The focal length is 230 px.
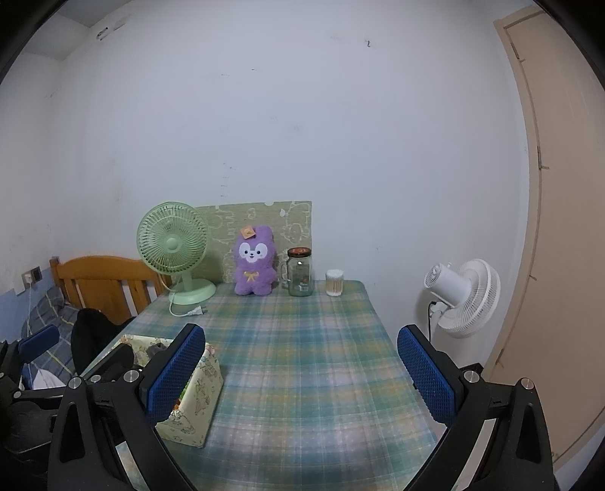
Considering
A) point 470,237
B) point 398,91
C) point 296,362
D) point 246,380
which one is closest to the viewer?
point 246,380

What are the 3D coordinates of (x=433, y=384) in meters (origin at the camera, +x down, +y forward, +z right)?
(0.048, 0.069, 0.051)

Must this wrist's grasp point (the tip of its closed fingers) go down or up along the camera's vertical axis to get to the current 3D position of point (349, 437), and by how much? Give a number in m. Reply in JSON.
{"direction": "down", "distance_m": 0.227}

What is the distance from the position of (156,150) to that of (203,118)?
219 millimetres

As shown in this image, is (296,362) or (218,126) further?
(218,126)

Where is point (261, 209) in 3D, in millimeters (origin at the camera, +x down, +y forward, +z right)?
(-170, 758, -129)

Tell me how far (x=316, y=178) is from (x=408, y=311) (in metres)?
0.64

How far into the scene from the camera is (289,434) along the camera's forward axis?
0.28 meters

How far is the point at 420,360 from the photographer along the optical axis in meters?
0.08

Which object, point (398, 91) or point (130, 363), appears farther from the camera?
point (398, 91)

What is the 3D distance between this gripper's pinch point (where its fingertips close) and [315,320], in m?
0.48

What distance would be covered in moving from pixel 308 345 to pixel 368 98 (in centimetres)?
78.8

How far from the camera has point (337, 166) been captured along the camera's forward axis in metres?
0.71

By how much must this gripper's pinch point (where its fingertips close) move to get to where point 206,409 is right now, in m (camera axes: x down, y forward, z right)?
(0.191, 0.151, -0.144)

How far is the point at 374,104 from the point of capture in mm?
641

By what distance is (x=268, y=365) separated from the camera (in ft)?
1.43

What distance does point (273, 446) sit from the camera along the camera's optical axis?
0.837 feet

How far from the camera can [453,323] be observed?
63.9cm

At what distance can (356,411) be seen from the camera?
1.031 feet

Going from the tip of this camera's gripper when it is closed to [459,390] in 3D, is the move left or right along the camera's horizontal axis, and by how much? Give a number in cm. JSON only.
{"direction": "right", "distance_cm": 5.4}

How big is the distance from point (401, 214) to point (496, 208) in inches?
20.31

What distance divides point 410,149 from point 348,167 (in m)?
0.24

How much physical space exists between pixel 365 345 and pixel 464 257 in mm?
675

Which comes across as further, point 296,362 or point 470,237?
point 470,237

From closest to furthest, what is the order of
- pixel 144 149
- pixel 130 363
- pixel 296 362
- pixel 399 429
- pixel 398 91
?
pixel 130 363
pixel 399 429
pixel 296 362
pixel 398 91
pixel 144 149

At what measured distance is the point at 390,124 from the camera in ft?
2.18

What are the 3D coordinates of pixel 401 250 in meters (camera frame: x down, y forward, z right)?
(-0.036, 0.802, 0.368)
